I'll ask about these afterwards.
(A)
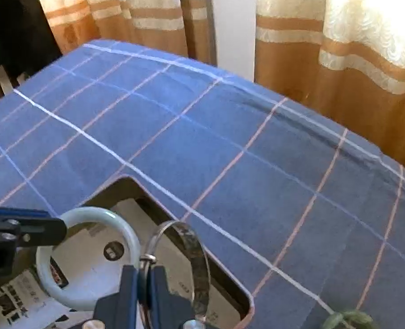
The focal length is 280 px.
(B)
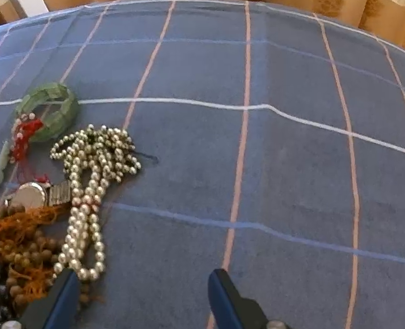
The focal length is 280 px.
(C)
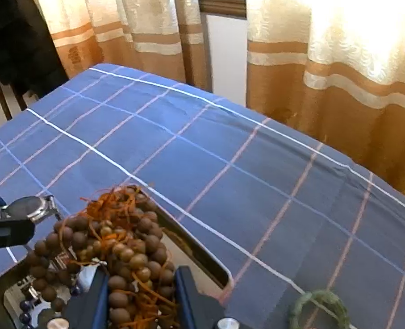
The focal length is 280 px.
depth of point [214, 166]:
352 millimetres
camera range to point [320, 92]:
595 millimetres
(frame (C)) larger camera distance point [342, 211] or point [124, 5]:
Point [124, 5]
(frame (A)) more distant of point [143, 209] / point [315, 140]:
Point [315, 140]
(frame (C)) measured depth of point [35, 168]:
364 millimetres
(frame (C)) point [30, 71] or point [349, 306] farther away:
Point [30, 71]
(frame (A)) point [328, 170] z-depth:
274 millimetres
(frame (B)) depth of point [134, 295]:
139 millimetres
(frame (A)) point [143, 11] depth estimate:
673 millimetres
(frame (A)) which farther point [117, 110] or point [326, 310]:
Point [117, 110]
